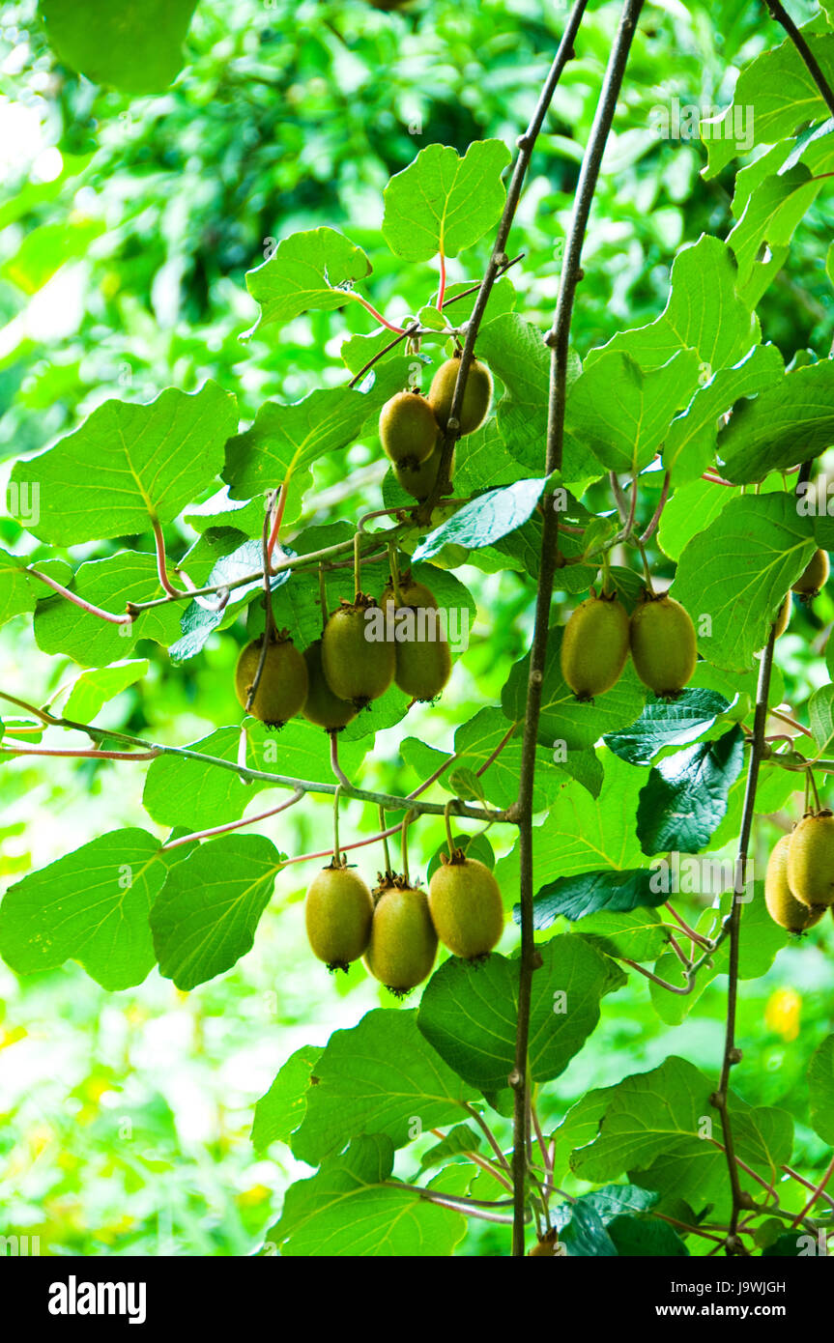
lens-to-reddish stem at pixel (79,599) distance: 102.9 cm
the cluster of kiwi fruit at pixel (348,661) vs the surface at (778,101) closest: The cluster of kiwi fruit at pixel (348,661)
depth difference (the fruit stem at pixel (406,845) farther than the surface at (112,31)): 35.7 cm
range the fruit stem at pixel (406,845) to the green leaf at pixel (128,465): 26.3 cm
